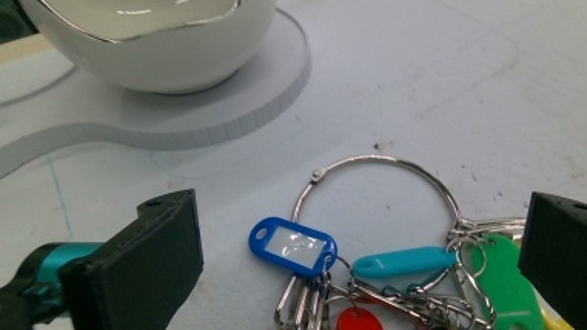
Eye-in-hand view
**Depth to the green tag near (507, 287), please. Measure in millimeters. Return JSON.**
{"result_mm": 146}

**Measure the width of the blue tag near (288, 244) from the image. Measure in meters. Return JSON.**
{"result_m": 0.021}

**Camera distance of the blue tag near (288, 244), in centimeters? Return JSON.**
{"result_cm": 15.9}

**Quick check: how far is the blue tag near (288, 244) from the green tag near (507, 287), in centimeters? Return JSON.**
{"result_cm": 10.0}

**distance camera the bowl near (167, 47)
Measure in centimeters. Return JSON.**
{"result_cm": 16.3}

